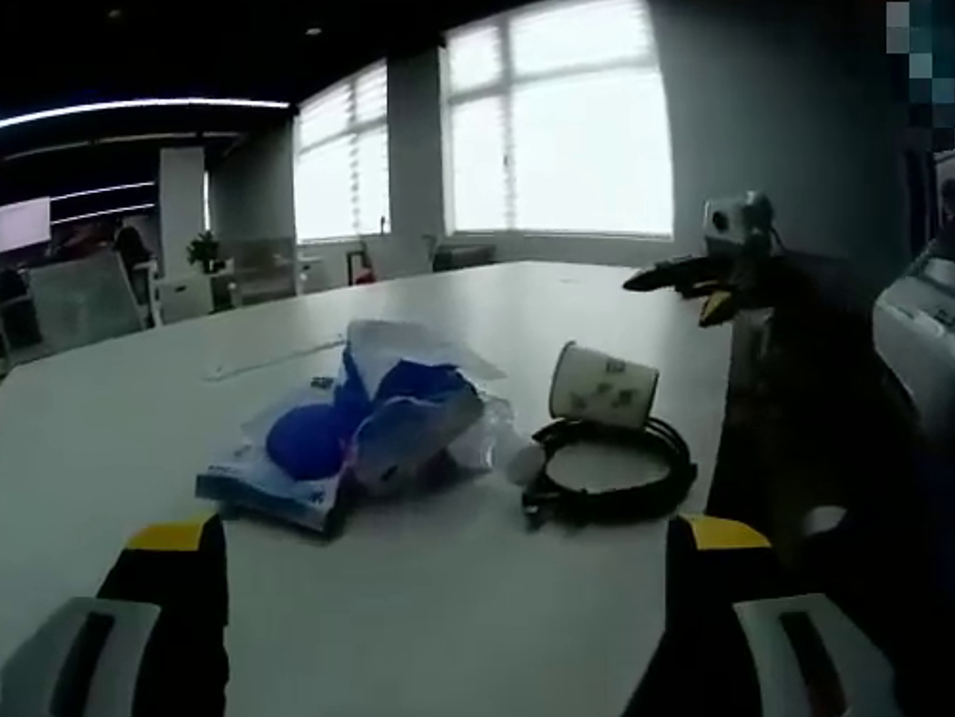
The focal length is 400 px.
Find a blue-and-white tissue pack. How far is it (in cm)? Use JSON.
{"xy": [401, 412], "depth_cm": 24.5}
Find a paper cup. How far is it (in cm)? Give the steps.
Location: (601, 388)
Edge pixels: (595, 421), (610, 358)
Apparent size = √((610 − 595)² + (421 − 358)²) = 65 px
True size ≈ 5.3 cm
Depth = focal length × true size / apparent size = 400 × 5.3 / 65 = 32.6 cm
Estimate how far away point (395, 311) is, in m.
0.92
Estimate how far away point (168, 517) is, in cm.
21.8
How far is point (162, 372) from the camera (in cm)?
53.0
